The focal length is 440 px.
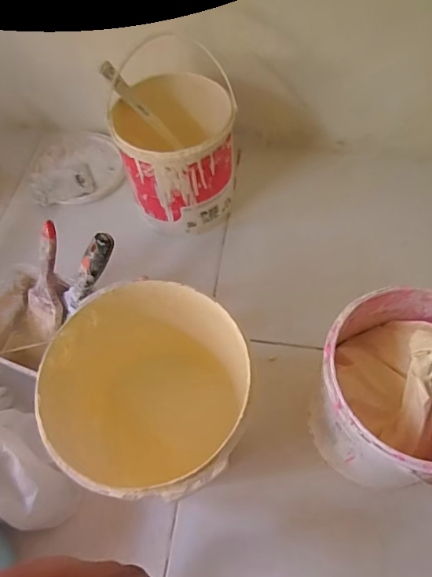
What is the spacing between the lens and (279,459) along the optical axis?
550mm

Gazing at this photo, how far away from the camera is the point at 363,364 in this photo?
0.519 metres

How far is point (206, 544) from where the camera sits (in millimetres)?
515

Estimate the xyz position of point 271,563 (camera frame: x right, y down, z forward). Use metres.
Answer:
(0.063, 0.313, 0.501)

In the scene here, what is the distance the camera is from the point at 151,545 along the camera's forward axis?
531 mm

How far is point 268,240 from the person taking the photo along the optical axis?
0.771 metres

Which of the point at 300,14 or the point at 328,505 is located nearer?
the point at 328,505

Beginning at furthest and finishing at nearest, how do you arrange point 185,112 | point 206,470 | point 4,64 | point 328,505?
point 4,64 → point 185,112 → point 328,505 → point 206,470

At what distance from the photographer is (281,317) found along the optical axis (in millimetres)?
747

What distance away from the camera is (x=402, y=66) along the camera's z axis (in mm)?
668

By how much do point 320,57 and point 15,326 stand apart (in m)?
0.637

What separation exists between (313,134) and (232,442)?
0.598m

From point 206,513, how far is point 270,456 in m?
0.103

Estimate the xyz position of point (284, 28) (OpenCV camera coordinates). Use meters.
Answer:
(0.107, -0.402, 0.681)

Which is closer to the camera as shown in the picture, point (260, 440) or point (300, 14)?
point (260, 440)

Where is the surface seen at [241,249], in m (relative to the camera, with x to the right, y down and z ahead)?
(0.044, -0.068, 0.765)

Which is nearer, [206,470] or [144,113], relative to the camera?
[206,470]

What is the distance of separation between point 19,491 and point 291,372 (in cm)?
35.9

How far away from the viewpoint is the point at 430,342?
393mm

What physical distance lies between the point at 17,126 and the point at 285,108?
1.713 ft

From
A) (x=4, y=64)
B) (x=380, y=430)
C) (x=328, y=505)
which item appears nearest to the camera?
(x=380, y=430)

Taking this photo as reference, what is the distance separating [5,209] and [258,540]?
64.7 centimetres

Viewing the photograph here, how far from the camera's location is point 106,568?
1.230 ft
